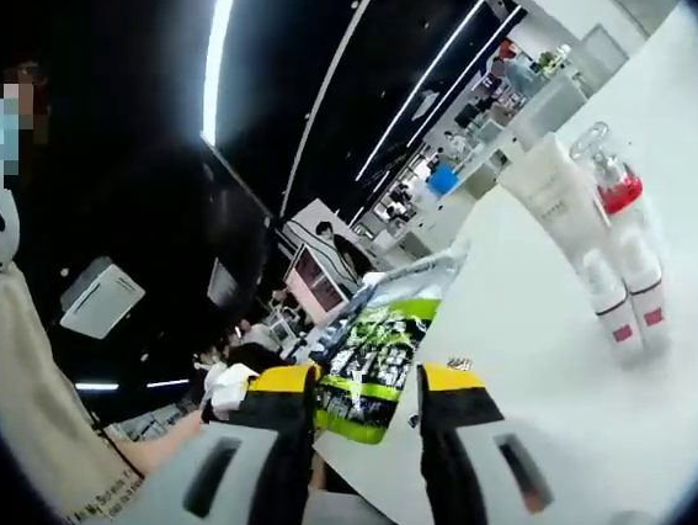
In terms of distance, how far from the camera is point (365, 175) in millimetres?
5341

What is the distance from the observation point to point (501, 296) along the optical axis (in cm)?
38.3

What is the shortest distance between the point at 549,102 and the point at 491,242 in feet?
2.464

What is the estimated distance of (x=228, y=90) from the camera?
175.7 cm

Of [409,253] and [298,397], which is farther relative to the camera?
[409,253]

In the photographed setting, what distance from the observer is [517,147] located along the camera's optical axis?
171.1 cm

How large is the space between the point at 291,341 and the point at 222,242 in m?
0.875

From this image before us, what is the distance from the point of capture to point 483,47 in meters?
3.357

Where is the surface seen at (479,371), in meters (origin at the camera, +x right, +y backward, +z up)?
(0.171, -0.292, -0.148)

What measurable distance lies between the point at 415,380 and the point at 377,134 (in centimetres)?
483.6

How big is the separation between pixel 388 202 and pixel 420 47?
322.6 cm

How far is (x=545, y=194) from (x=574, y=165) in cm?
3.2

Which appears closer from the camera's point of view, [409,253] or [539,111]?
[539,111]

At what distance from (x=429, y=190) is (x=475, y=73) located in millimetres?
3642

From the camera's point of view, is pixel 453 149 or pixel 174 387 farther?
pixel 453 149

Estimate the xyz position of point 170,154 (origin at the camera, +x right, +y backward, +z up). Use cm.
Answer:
(-161.9, -176.6, 93.3)

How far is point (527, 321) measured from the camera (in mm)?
278

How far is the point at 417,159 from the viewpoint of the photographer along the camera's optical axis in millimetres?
5114

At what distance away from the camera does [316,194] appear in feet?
16.197

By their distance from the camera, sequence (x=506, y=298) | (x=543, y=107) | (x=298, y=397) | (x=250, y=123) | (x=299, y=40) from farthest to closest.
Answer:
(x=250, y=123) > (x=299, y=40) > (x=543, y=107) > (x=506, y=298) > (x=298, y=397)

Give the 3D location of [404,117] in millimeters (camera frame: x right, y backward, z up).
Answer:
(1058, -4434, 2840)

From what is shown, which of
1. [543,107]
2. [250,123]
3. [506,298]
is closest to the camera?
[506,298]

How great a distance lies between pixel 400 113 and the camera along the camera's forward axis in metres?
4.251
